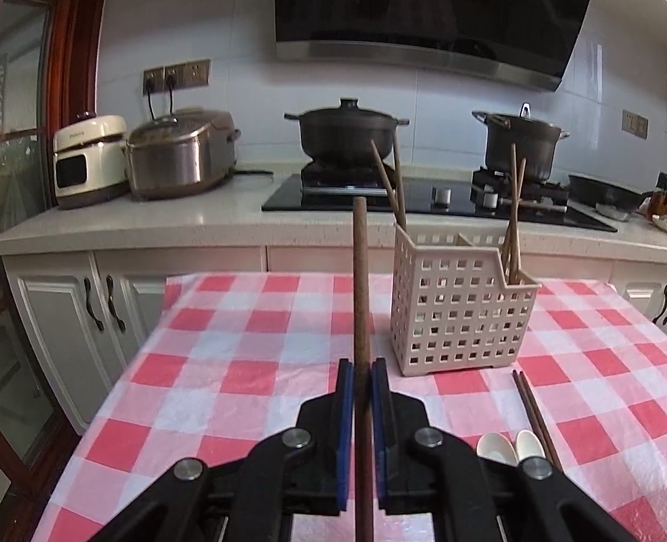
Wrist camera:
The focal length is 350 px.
Query: So how far away from us is the spot at pixel (96, 146) in this picture?
A: 11.2 in B: 18.1 in C: 29.1 in
Result: C: 29.1 in
Query: Under 7 in from the camera, the spot at pixel (175, 398)?
A: No B: Yes
Result: A: No
Query: Checking: how far is the spot at pixel (271, 468) from my camera right now?
A: 2.6 in B: 1.2 in C: 5.3 in
Result: A: 2.6 in
Query: Figure out whether the spot at pixel (141, 439) or the spot at pixel (470, 369) is nearer the camera.
A: the spot at pixel (470, 369) B: the spot at pixel (141, 439)
Result: B: the spot at pixel (141, 439)
Query: How far from the camera would you say the spot at pixel (348, 66) is?
A: 23.1 in B: 38.5 in C: 64.1 in D: 106.7 in
Result: B: 38.5 in
Query: does the spot at pixel (288, 337) sit further than 30 in away from the lens
A: Yes B: No
Result: B: No
